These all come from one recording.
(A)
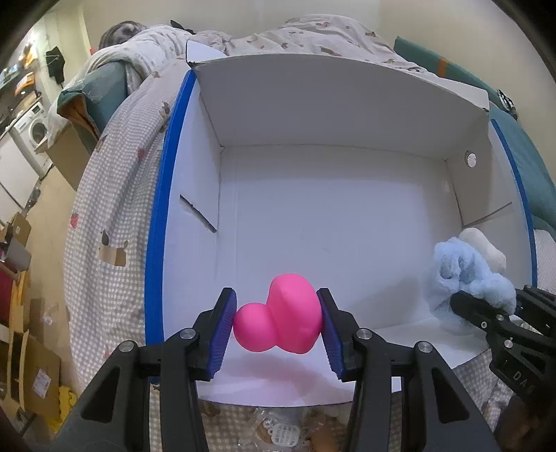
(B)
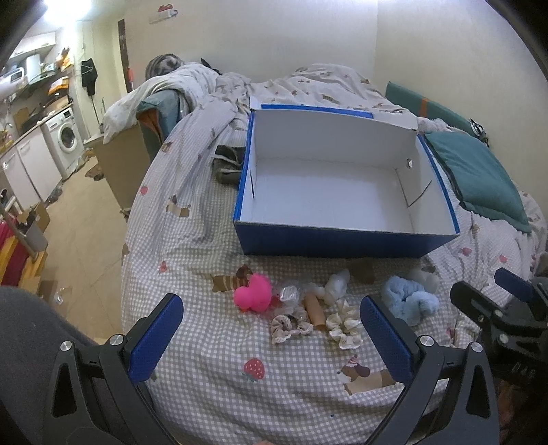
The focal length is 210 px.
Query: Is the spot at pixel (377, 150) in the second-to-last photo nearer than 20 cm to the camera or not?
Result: No.
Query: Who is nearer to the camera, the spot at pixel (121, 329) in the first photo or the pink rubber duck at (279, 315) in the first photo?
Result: The pink rubber duck at (279, 315) in the first photo.
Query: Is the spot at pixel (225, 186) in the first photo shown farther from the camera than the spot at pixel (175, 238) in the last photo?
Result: No.
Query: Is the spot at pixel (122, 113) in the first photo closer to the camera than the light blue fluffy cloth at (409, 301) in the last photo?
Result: No.
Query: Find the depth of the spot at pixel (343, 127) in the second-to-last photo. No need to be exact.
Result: 21 cm.
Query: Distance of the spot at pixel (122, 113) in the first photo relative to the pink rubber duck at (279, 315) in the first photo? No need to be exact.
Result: 45 cm.
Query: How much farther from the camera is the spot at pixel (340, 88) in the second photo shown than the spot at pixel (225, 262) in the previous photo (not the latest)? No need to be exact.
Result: 84 cm.
